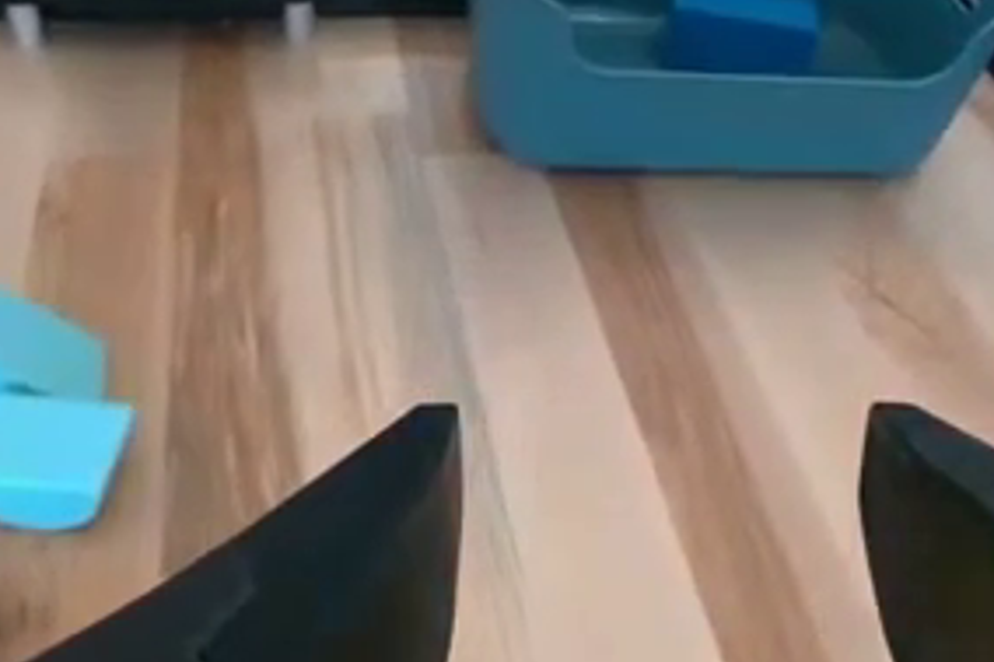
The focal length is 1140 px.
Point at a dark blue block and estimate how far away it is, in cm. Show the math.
Pixel: (743, 22)
Endpoints: (665, 20), (822, 39)
Size in pixels = √((822 − 665)² + (39 − 20)²) = 158 px
Actual size ≈ 6.6 cm
Distance from the camera = focal length × actual size ÷ size in pixels = 1140 × 6.6 ÷ 158 = 47.6 cm
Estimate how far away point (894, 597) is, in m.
0.096
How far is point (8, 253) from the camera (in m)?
0.357
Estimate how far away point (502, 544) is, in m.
0.297
